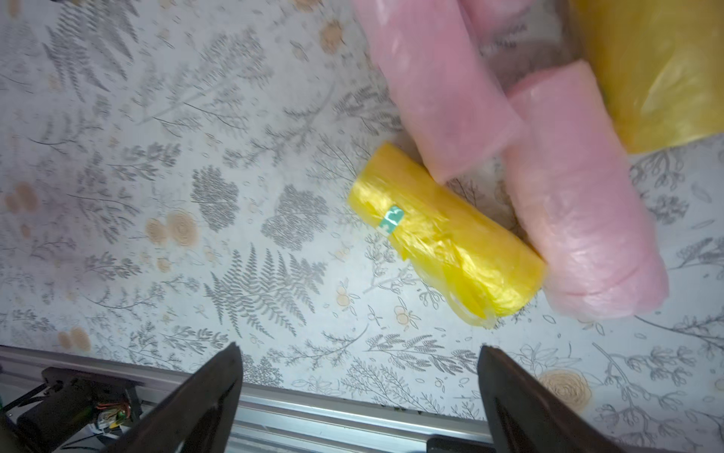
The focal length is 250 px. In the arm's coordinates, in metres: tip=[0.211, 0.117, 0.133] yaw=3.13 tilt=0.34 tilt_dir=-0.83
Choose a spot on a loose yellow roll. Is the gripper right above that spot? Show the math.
Loose yellow roll: at (450, 243)
Where the gripper would land: (395, 249)
Gap right in the image: about 0.039 m
Gap up in the image: about 0.023 m
Image right, in the arm's axes = (cos(yaw), sin(yaw)) = (cos(3.13), sin(3.13)) = (-1.000, 0.012)
Image up, in the arm's axes = (-sin(yaw), cos(yaw)) = (-0.012, -1.000)
Move = gap right * image right + gap up * image up = 0.039 * (-1.000, 0.012) + 0.023 * (-0.012, -1.000) = (-0.039, -0.023) m
Target = tip + move = (0.211, 0.117) + (-0.039, -0.023) = (0.172, 0.094) m
Distance to move = sqrt((-0.039)^2 + (-0.023)^2) = 0.045 m
Lined up (within 0.02 m)? 0.045 >= 0.02, so no
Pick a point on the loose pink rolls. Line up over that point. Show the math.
Loose pink rolls: at (579, 236)
Where the gripper would land: (395, 249)
Gap right in the image: about 0.109 m
Gap up in the image: about 0.033 m
Image right, in the arm's axes = (cos(yaw), sin(yaw)) = (cos(3.13), sin(3.13)) = (-1.000, 0.012)
Image up, in the arm's axes = (-sin(yaw), cos(yaw)) = (-0.012, -1.000)
Move = gap right * image right + gap up * image up = 0.109 * (-1.000, 0.012) + 0.033 * (-0.012, -1.000) = (-0.109, -0.032) m
Target = tip + move = (0.211, 0.117) + (-0.109, -0.032) = (0.102, 0.085) m
Distance to move = sqrt((-0.109)^2 + (-0.032)^2) = 0.114 m
Lined up before the move (within 0.02 m)? 0.114 >= 0.02, so no
